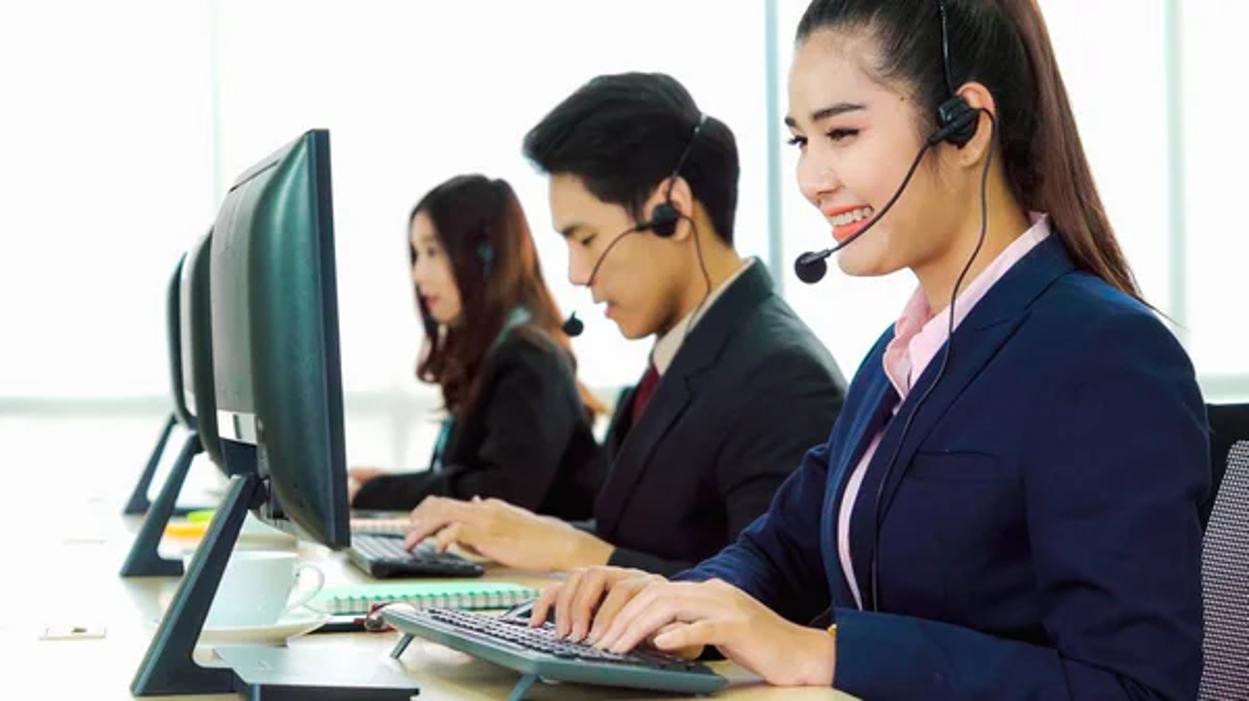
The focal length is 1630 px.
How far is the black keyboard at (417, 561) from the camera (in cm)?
206.8
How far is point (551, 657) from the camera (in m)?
1.210
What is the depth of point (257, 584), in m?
1.466
